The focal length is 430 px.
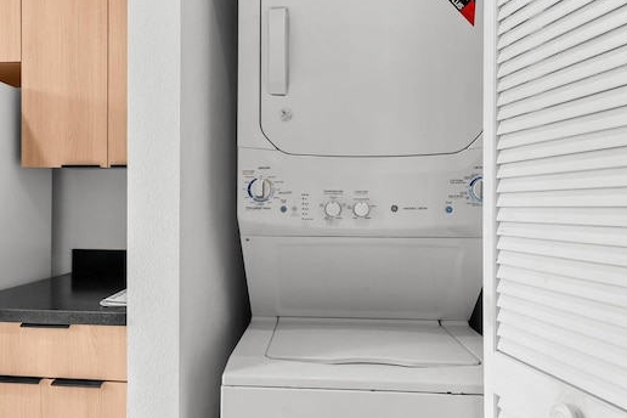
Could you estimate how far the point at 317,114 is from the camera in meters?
1.30

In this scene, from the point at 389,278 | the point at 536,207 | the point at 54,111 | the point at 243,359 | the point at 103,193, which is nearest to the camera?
the point at 536,207

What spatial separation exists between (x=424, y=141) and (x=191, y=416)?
3.28 feet

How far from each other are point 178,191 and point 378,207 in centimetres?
57

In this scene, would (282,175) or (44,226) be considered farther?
(44,226)

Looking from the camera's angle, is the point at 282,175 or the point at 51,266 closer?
the point at 282,175

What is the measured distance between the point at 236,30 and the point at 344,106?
59 cm

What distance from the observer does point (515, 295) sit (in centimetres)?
84

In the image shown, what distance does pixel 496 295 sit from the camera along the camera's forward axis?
91cm

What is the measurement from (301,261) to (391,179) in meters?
0.38

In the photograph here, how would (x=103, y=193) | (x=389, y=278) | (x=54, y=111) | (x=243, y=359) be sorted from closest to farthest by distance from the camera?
(x=243, y=359) < (x=389, y=278) < (x=54, y=111) < (x=103, y=193)

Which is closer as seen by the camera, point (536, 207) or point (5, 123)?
point (536, 207)

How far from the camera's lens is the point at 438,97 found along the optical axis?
127 centimetres

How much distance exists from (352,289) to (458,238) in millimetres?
373

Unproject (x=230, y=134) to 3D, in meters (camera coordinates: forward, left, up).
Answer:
(1.50, 0.28, 0.26)

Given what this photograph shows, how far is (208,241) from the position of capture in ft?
4.23

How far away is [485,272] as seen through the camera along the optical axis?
37.2 inches

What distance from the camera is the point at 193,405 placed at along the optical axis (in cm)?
117

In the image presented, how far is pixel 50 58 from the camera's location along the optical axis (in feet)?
5.84

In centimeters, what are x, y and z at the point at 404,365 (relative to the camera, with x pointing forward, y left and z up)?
(110, -23, -40)

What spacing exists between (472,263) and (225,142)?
880 mm

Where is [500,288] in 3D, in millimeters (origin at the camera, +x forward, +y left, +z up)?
(894, -396, -169)

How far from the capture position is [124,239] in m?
2.10
